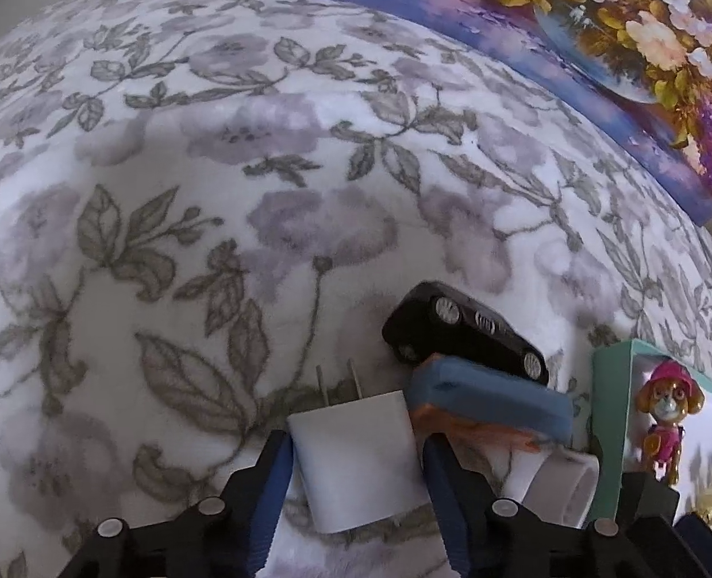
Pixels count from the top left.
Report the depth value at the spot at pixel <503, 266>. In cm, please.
18.1 centimetres

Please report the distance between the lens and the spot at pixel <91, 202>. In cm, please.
14.3 centimetres

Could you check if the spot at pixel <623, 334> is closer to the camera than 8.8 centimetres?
No

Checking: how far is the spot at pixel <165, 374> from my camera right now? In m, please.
0.123 metres

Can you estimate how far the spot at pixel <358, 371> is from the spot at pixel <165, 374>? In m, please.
0.080 metres

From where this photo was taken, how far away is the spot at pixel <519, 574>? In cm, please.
4.7 centimetres

